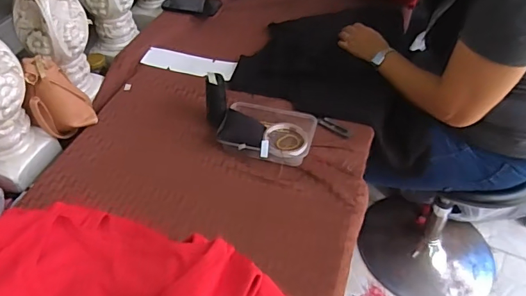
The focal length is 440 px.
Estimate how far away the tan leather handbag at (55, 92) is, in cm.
86.3
